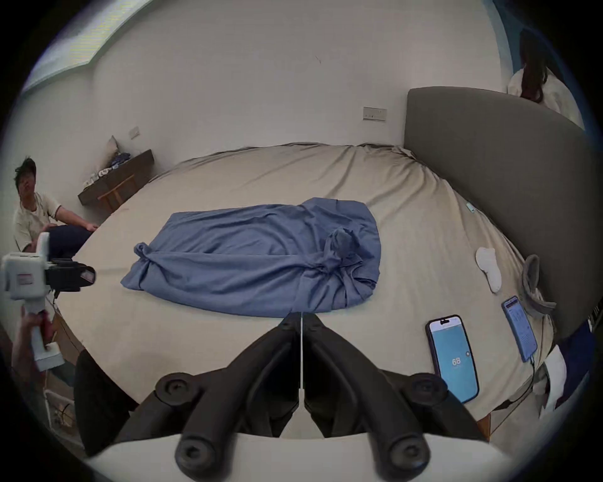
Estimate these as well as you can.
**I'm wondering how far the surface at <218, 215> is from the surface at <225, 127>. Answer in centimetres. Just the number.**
107.4

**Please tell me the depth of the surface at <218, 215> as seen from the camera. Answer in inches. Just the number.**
20.0

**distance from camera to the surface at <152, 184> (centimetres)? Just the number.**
94.9

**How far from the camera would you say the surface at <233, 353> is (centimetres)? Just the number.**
22.3

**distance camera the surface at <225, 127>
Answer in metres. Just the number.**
1.130

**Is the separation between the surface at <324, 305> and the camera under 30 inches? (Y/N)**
Y.

